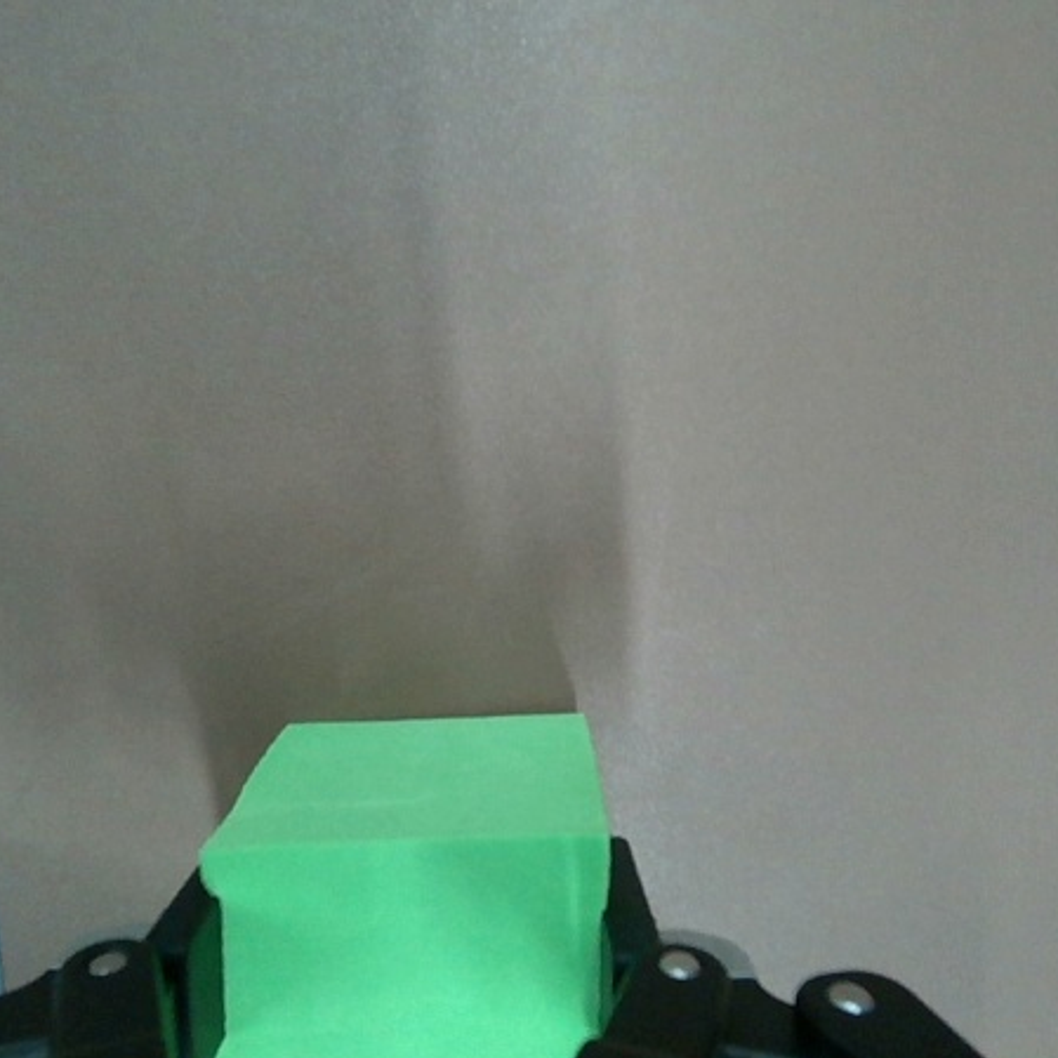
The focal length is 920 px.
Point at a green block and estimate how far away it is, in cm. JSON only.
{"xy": [406, 873], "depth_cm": 13.1}
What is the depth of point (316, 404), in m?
0.174
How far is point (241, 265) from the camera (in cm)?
16.9
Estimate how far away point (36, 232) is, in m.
0.166
